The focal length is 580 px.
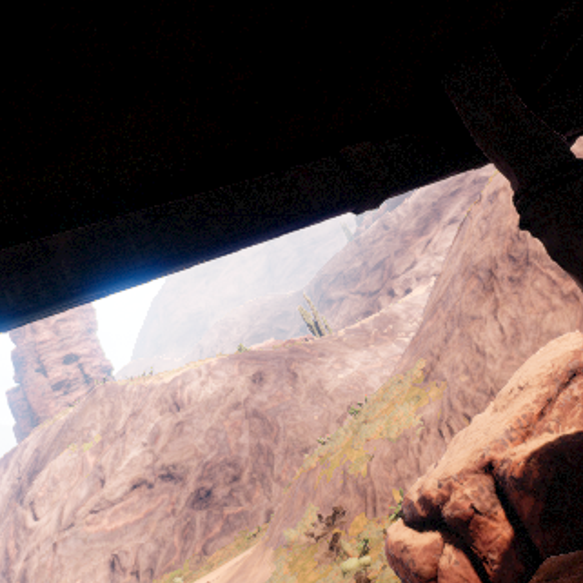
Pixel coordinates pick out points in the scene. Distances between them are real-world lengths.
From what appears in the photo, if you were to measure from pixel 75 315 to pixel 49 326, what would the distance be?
3039 mm

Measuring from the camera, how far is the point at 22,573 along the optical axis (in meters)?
32.7

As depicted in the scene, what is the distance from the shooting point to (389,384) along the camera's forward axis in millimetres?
20114

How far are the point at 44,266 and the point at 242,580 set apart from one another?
16967mm

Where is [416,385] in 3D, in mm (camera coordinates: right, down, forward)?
(3831, 2815, 17401)

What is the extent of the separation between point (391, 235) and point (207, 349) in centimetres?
3200

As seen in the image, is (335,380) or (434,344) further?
(335,380)

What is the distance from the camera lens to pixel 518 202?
2370 millimetres

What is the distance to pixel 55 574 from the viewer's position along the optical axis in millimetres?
31035

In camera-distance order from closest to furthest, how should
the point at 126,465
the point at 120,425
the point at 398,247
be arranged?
the point at 126,465
the point at 120,425
the point at 398,247

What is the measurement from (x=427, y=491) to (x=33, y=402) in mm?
66411

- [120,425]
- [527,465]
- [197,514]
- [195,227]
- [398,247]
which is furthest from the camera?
[398,247]

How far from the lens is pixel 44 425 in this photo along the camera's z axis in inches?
2218

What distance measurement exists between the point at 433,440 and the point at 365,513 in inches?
91.5

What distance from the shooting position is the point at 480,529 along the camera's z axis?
19.3 ft

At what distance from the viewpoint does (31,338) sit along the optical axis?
6878 centimetres

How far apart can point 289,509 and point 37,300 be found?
1752 cm

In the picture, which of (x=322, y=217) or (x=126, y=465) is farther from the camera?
(x=126, y=465)

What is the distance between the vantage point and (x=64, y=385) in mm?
67173

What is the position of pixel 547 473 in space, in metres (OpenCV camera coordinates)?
(2.47, 1.74, 5.47)

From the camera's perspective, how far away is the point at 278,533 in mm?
17808

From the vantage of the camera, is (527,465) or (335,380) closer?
(527,465)

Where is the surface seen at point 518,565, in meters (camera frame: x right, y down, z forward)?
(2.22, 2.64, 5.60)
